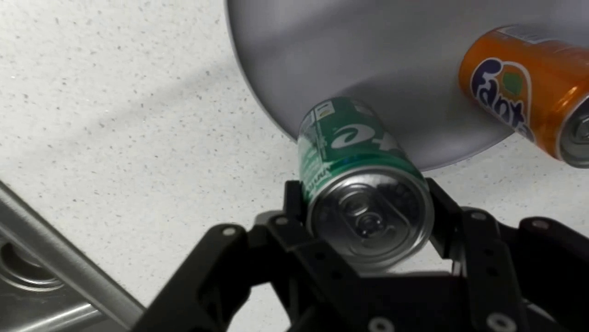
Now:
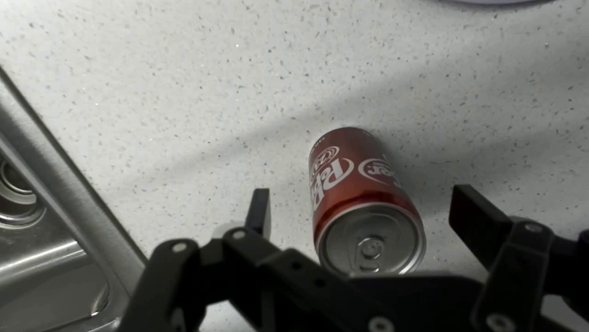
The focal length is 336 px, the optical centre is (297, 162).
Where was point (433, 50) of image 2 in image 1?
hidden
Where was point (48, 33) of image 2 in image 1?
[88, 204]
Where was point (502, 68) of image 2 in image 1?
hidden
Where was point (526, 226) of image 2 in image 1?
on the gripper
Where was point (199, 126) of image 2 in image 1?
hidden
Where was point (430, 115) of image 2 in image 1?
hidden
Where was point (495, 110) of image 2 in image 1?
hidden
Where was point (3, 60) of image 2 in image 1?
[54, 221]
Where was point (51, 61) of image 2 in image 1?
[90, 219]
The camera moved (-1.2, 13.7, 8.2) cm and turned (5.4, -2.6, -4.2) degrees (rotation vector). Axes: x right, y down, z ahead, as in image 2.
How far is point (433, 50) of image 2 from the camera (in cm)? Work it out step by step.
Match in image 1: hidden, so can't triangulate
Estimated depth ~ 22.6 cm
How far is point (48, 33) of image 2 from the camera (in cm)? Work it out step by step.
Match in image 1: (88, 204)
Lens distortion: small
With the camera's turn undone = (88, 204) rotated by (-5.4, 2.6, 4.2) degrees = (102, 220)
Shift in y = 220 - 33 = 187 px
Pixels from centre = 220 - 162 = 58 px
Depth = (focal length * move down - pixels from centre * move ahead) / shift = (336 * 13.7 - 58 * 8.2) / 187 = (4603.2 - 475.6) / 187 = 4127.6 / 187 = 22.1 cm
